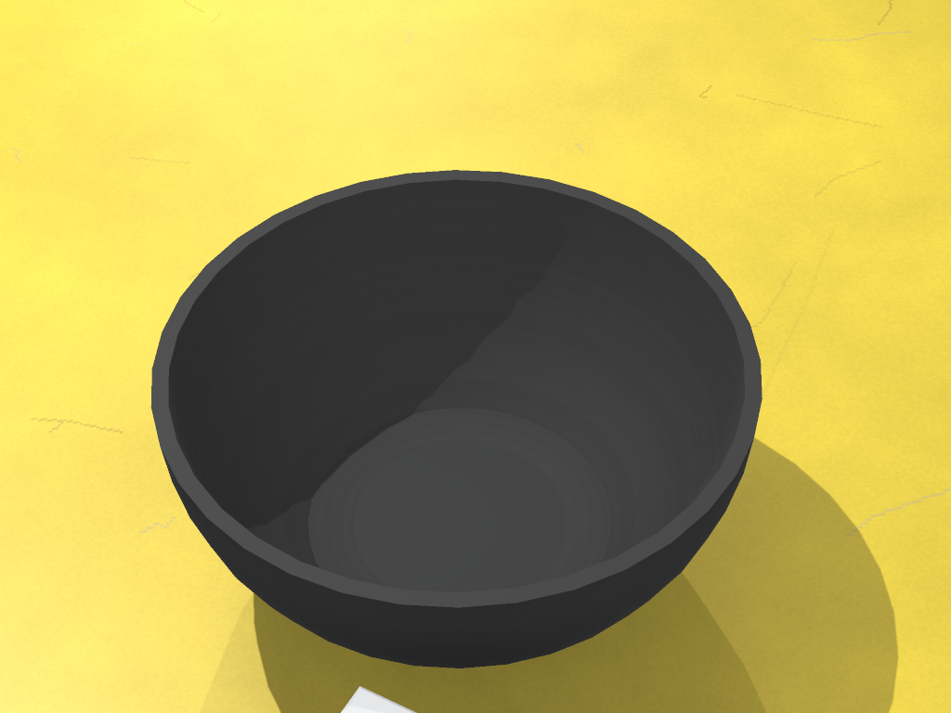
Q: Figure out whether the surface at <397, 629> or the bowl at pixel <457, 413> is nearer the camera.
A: the surface at <397, 629>
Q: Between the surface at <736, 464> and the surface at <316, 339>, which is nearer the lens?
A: the surface at <736, 464>
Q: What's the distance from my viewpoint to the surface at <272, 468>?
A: 37.9 centimetres
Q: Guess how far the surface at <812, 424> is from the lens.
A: 40.2 centimetres
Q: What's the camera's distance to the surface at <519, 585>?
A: 36.8 centimetres
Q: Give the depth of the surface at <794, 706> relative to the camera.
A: 35.3 centimetres
